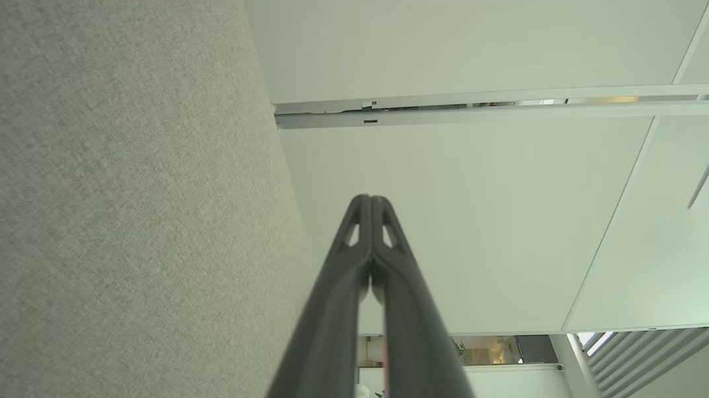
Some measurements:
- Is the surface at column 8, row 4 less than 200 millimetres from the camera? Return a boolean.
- true
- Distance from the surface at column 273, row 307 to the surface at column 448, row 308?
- approx. 1011 millimetres
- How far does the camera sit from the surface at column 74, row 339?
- approx. 154 millimetres
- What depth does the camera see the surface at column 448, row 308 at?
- approx. 1247 millimetres
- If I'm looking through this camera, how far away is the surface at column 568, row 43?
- approx. 687 millimetres
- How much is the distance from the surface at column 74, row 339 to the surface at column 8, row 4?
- approx. 150 millimetres
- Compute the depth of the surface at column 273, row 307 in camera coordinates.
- approx. 395 millimetres
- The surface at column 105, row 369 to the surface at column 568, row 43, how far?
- approx. 915 millimetres
